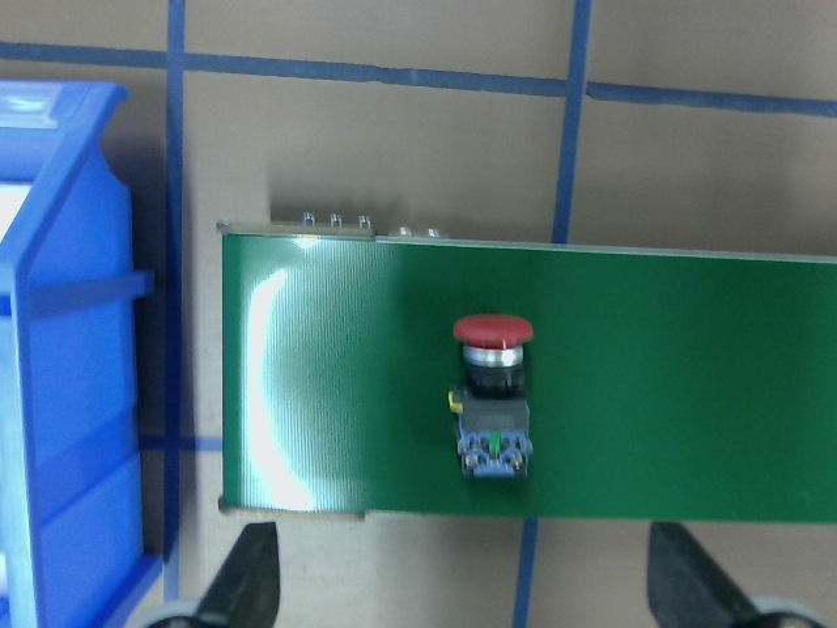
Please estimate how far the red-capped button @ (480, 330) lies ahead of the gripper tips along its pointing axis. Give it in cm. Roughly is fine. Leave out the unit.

15

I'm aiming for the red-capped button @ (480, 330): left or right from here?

right

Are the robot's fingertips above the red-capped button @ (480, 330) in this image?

no

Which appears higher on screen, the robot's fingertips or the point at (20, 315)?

the point at (20, 315)

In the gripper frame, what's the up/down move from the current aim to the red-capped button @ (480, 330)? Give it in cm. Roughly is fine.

up: 3

